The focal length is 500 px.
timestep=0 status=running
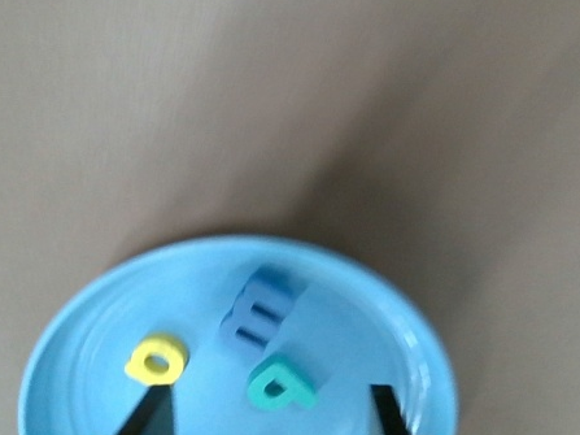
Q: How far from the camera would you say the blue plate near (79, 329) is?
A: ~8.7 inches
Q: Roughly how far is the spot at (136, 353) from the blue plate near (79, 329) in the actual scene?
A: ~1.1 inches
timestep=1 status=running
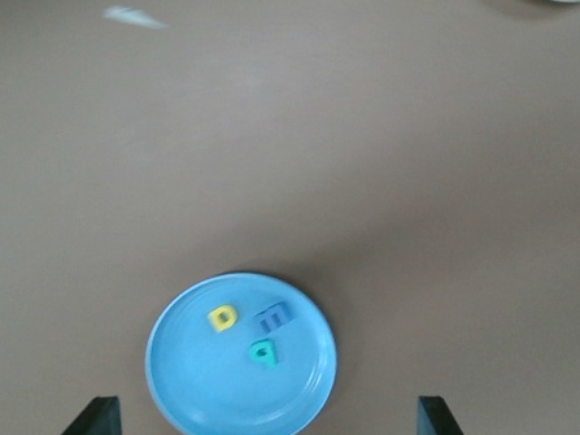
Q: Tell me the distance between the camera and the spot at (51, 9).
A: ~19.2 inches
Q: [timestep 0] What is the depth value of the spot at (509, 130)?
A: ~8.5 inches
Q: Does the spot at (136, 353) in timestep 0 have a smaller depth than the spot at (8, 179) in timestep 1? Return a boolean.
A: True
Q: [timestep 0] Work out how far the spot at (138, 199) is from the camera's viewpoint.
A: ~8.6 inches
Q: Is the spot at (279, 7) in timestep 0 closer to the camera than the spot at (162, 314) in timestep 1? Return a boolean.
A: True
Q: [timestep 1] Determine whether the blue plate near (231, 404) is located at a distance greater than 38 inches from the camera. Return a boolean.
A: False
